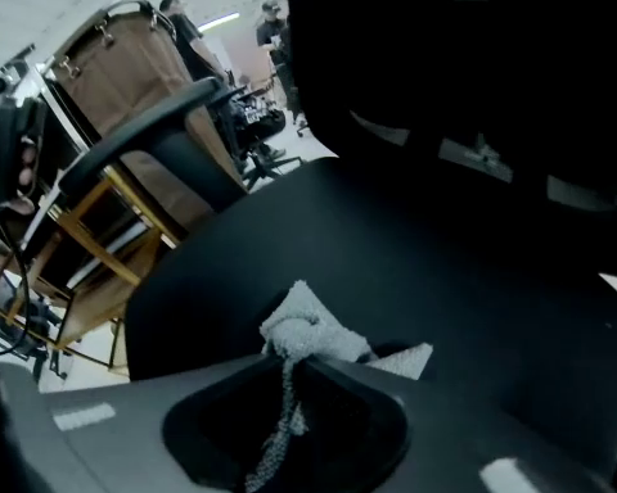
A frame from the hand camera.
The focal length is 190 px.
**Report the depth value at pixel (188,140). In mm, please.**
228 mm

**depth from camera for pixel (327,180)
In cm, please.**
28.6 cm

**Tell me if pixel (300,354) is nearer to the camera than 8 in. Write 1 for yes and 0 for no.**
1

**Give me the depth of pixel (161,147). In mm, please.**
204 mm

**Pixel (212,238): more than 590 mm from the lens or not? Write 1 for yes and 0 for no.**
0

